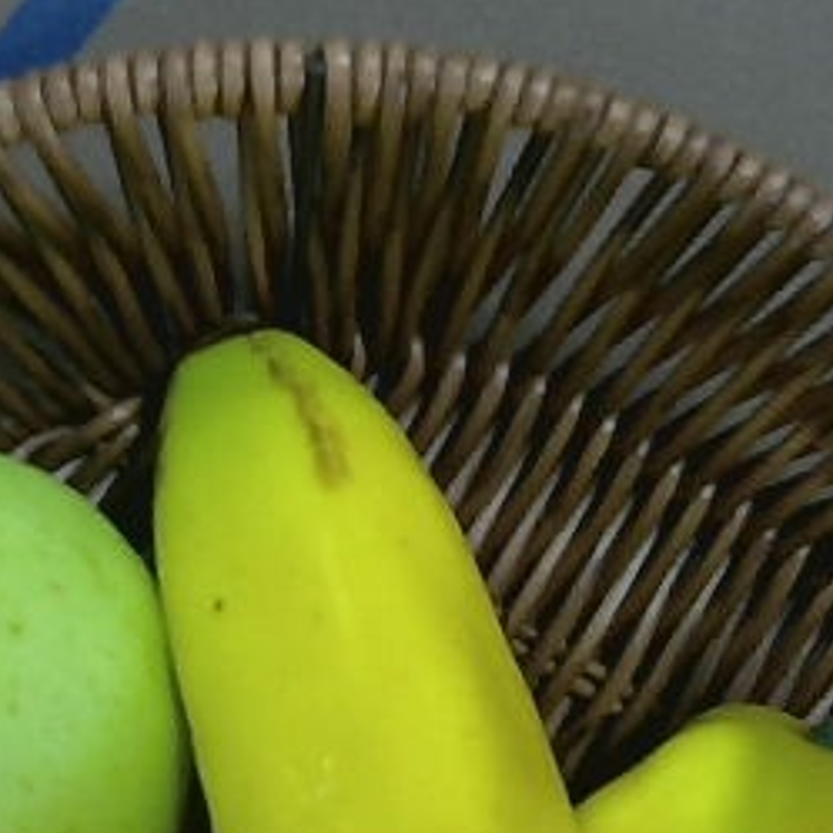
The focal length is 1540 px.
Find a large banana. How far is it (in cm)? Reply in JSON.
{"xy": [396, 831], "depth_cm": 15.2}
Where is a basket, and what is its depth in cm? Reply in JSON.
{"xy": [737, 453], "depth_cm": 21.1}
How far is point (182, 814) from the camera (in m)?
0.170
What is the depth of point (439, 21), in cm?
21.5
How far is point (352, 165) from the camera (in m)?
0.186
